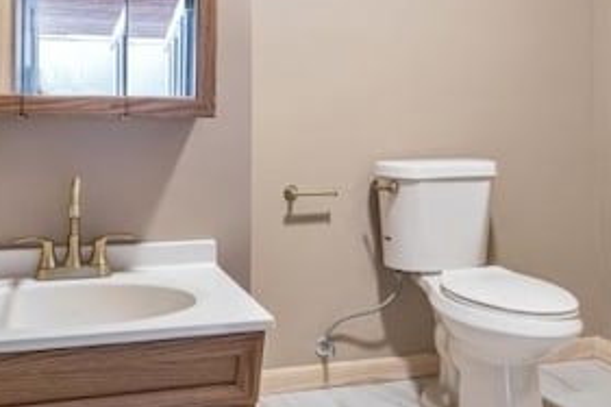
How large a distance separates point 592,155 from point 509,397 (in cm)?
117

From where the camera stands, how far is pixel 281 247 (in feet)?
8.18

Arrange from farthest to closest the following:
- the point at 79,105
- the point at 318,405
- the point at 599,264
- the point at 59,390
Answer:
the point at 599,264, the point at 318,405, the point at 79,105, the point at 59,390

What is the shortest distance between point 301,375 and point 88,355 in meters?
1.43

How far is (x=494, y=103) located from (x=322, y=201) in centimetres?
78

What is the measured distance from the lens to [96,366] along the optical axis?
4.03 ft

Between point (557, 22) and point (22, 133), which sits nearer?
point (22, 133)

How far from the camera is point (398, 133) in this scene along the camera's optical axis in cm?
259

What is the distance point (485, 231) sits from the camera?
2523mm

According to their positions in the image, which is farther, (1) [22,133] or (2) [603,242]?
(2) [603,242]

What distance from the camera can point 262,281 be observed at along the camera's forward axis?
8.16 feet

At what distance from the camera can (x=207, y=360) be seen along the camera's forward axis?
1.30 m

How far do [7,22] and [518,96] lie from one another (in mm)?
1950

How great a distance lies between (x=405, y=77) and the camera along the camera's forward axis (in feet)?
8.49

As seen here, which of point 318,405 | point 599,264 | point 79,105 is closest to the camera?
point 79,105

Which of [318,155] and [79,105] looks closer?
[79,105]

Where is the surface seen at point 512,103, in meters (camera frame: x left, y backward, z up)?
(-0.79, -2.76, 0.39)

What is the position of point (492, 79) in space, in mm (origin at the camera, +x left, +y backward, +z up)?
(-707, -2716, 477)

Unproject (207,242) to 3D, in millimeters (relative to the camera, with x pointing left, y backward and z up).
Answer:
(234, -1693, -88)

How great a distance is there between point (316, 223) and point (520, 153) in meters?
0.87

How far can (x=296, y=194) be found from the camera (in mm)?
2471

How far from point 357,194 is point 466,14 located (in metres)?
0.80

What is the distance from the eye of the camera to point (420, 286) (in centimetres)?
250
